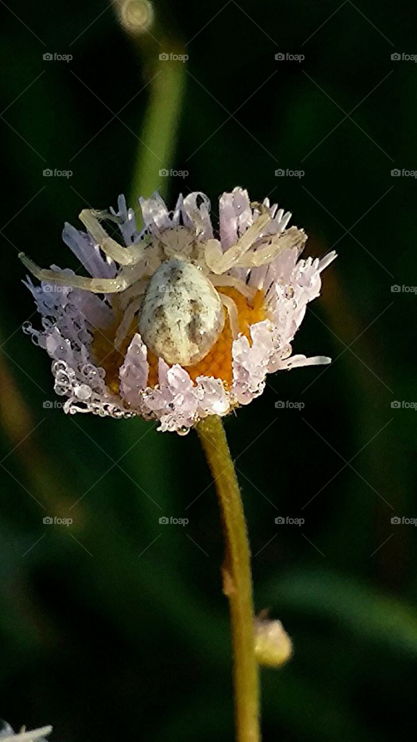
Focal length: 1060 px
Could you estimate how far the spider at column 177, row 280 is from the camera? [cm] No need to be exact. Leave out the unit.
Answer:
5
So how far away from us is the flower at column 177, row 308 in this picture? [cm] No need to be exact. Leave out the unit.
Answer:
4
